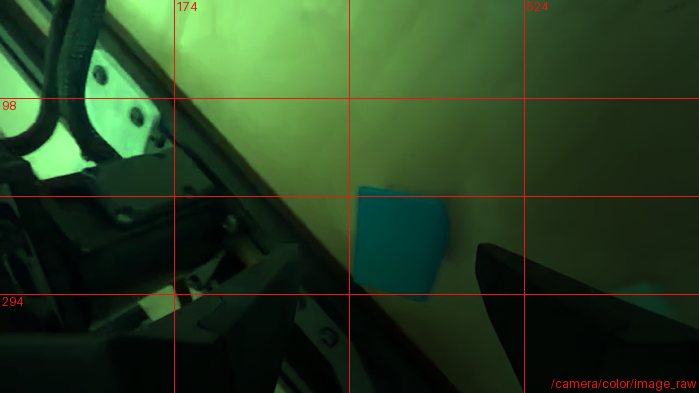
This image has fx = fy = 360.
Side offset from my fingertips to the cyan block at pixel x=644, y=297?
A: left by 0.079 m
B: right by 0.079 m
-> B
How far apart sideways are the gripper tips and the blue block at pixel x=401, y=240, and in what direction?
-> right by 0.007 m
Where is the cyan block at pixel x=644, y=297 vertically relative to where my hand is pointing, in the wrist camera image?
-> down by 0.009 m
